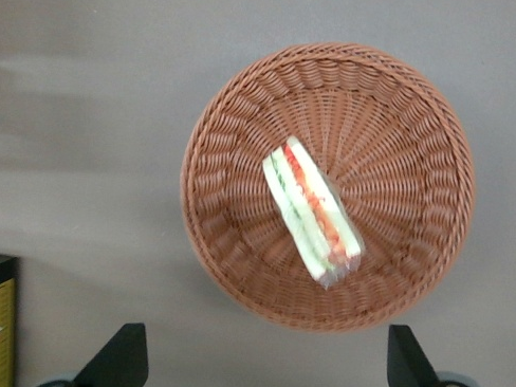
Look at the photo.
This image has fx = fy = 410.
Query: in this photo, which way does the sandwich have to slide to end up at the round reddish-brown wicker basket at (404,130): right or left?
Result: right
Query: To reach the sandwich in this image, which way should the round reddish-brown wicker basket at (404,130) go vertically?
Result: down
